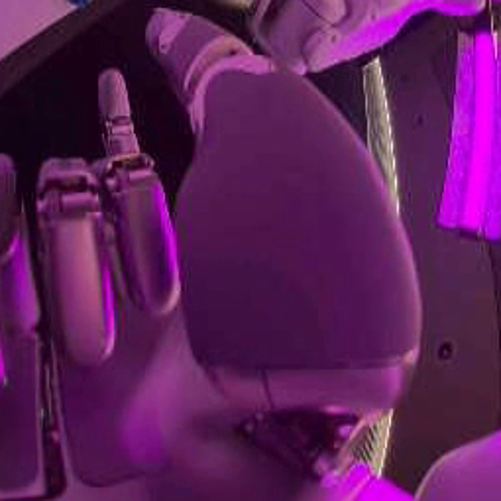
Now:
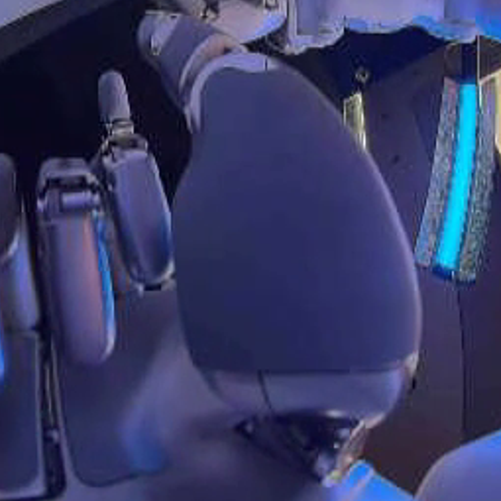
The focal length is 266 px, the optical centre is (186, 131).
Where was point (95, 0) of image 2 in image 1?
[100, 8]
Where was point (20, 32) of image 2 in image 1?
[32, 51]
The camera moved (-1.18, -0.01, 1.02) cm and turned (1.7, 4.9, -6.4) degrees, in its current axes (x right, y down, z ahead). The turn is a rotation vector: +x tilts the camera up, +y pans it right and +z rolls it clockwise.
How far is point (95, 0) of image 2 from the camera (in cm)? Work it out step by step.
Same point in image 1: (100, 8)
Lens distortion: too large to triangulate
Depth ~ 39.0 cm
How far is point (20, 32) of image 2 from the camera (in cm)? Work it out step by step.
Same point in image 1: (32, 51)
Lens distortion: too large to triangulate
Depth ~ 27.2 cm
